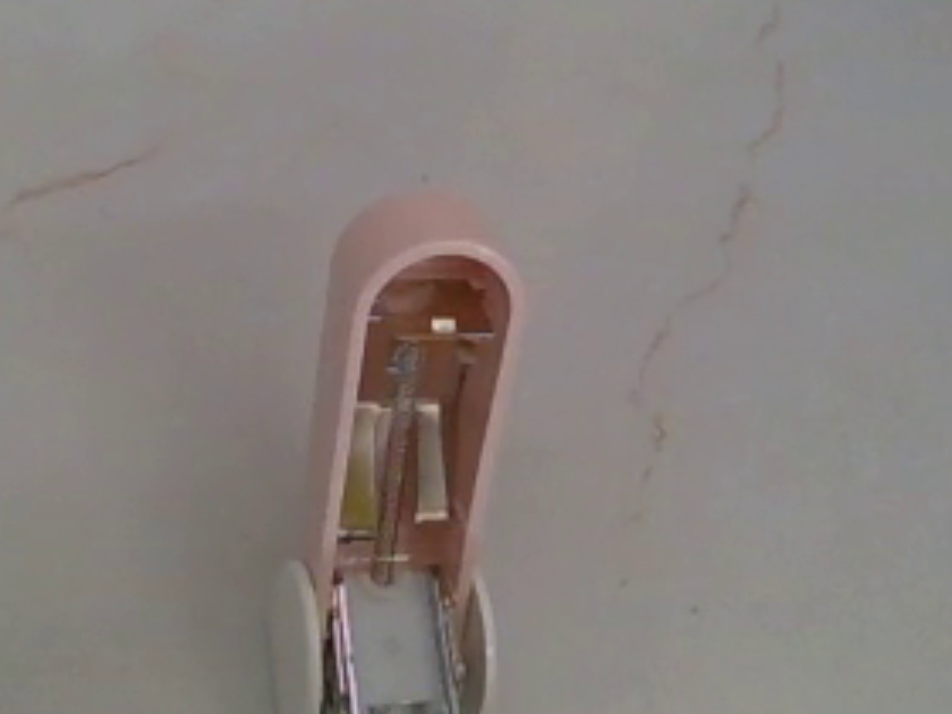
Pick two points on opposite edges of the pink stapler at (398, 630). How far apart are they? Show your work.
Physical size ≈ 3.1 cm
Endpoints: (273, 629), (491, 631)
Size in the image = √((491 - 273)² + (631 - 629)²) = 218 px
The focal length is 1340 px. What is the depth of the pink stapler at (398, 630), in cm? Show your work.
Distance = focal length · physical size / size in the image = 1340 · 3.1 / 218 = 19.1 cm
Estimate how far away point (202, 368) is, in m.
0.229
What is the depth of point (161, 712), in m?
0.194
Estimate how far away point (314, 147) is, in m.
0.262
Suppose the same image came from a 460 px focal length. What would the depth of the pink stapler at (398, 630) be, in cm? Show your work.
Distance = focal length · physical size / size in the image = 460 · 3.1 / 218 = 6.5 cm
